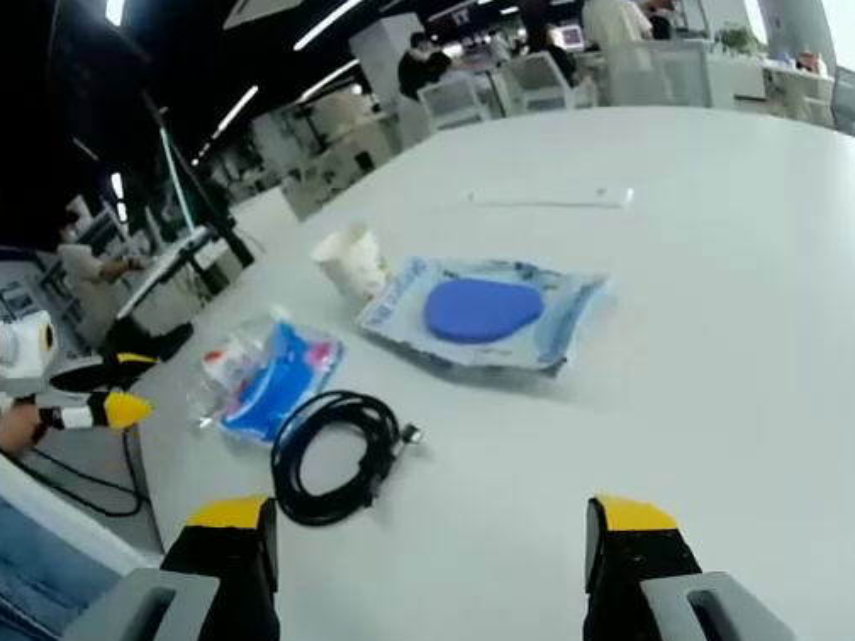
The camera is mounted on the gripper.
Operator: Check whether the width of the paper cup is under 3 centimeters.
Robot: No
Operator: the blue disc or the blue tissue pack seen at (397, 316) nearer to camera
Robot: blue disc
Operator: Find the distance between the paper cup and the camera. Give it in centimeters. Number only.
Robot: 32
